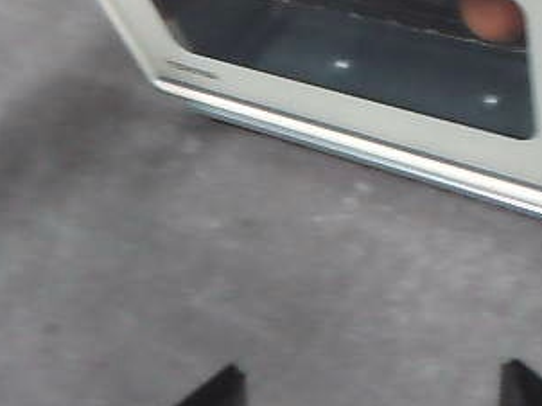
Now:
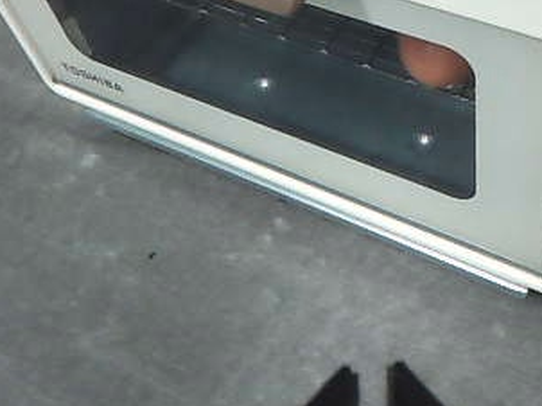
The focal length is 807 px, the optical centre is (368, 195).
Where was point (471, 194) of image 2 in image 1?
[533, 134]
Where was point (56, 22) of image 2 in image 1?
[159, 22]
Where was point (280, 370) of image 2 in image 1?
[371, 313]
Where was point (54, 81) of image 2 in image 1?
[158, 78]
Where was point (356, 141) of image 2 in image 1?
[425, 99]
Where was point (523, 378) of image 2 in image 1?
out of view
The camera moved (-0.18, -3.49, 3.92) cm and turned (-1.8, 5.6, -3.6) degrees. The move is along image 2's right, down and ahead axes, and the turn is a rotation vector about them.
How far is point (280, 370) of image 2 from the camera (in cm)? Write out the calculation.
Same point in image 1: (371, 313)
Lens distortion: small
Corrected for the turn = (371, 313) rotated by (1.8, -5.6, 3.6) degrees = (285, 285)
Parallax in y = 285 - 370 = -85 px
Pixels from centre = 285 - 195 = 90 px
Depth = (focal length · move down - pixels from centre · move ahead) / parallax = (807 · (-3.49) - 90 · 3.92) / (-85) = (-2816.43 - 352.8) / (-85) = -3169.23 / (-85) = 37.3 cm
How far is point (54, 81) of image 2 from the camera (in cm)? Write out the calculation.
Same point in image 1: (158, 78)
Lens distortion: small
Corrected for the turn = (158, 78) rotated by (1.8, -5.6, 3.6) degrees = (79, 32)
Parallax in y = 32 - 81 = -49 px
Pixels from centre = 32 - 195 = -163 px
Depth = (focal length · move down - pixels from centre · move ahead) / parallax = (807 · (-3.49) - (-163) · 3.92) / (-49) = (-2816.43 - (-638.96)) / (-49) = -2177.47 / (-49) = 44.4 cm
